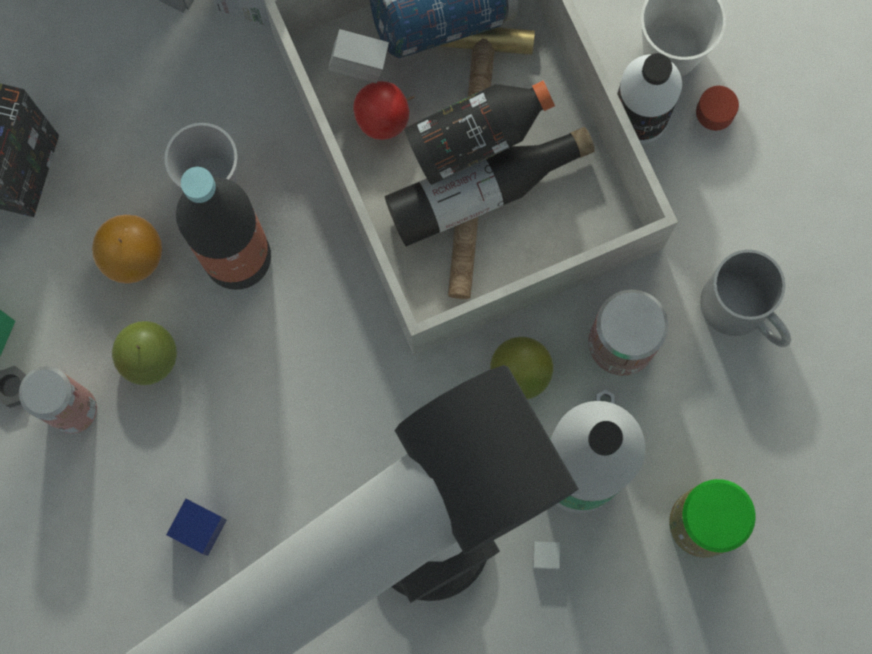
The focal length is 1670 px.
Q1. Roughly how far is the cylinder near [717, 107] from the cup near [201, 152] in the actual scene? Round it.
A1. 0.6 m

Q2. What's the camera's distance to the cylinder near [717, 107]? Round it.
A2. 1.8 m

Q3. I'd like the distance from the camera to the cup near [201, 152]. Round it.
A3. 1.8 m

Q4. From the spot at pixel [792, 450], how far is the block near [546, 555]? Round it.
A4. 0.3 m

